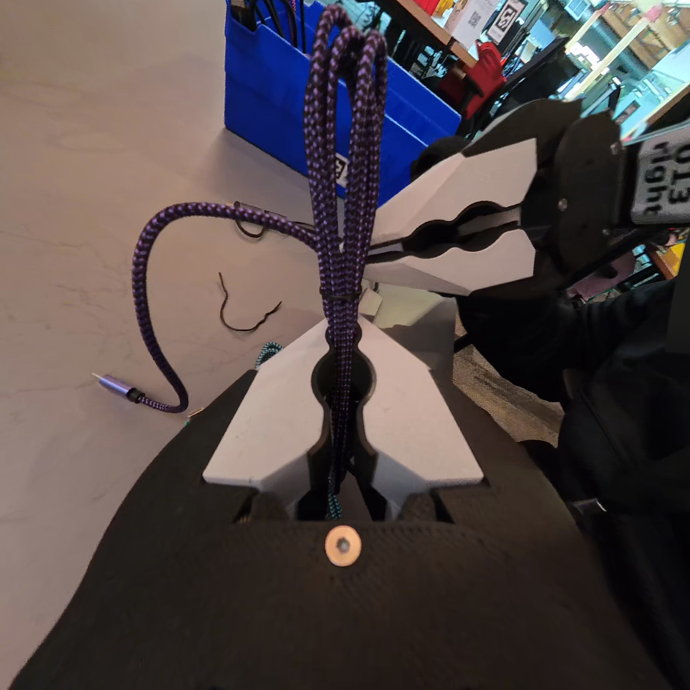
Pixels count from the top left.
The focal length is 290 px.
Operator: Tell me how far it is between the spot at (552, 13) and the spot at (260, 221). [centimetres] Leave out the unit.
Robot: 686.5
Operator: In terms of distance to the camera, which is greater: the spot at (280, 367) or the spot at (310, 308)?
Robot: spot at (310, 308)
Operator: I'm trying to tell which is farther from the camera, the spot at (64, 38) or the spot at (357, 70).
Robot: spot at (64, 38)
Operator: What's the camera depth reading for the spot at (639, 352) in centimetres? Leave out the unit.
Robot: 24.6
Operator: How much distance separates the camera from the spot at (260, 221) in centimetres? Leave out the unit.
Robot: 8.9
Operator: Now find how far the spot at (310, 308) is from the spot at (357, 70). [centimetres] Leave out the unit.
Robot: 19.0
Operator: how far away is the spot at (552, 13) from the camera in this shot
[centimetres] Leave out the unit.
Robot: 412.6
